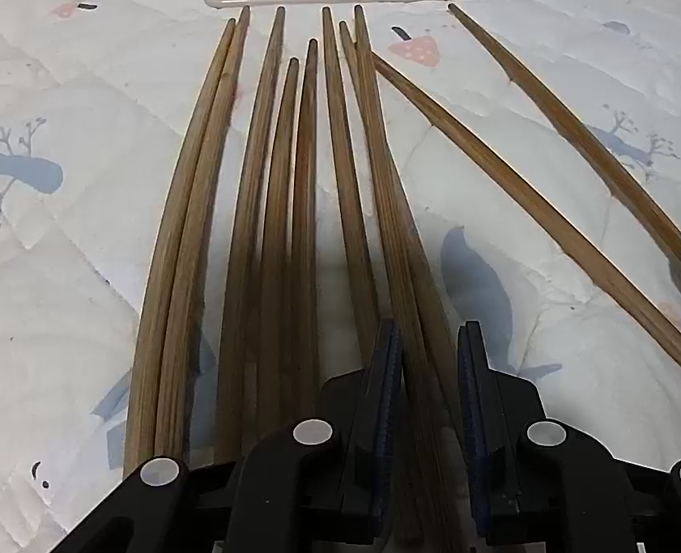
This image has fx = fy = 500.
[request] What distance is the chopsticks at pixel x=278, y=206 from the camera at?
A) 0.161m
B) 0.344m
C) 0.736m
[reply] A
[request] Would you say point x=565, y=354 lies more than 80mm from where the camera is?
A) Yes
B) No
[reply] A
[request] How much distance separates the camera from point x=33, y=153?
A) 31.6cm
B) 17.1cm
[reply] B
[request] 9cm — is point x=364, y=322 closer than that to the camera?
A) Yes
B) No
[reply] B
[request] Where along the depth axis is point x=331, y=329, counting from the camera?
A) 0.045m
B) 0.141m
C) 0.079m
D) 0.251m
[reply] B
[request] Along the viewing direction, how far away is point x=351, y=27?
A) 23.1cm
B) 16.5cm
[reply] A
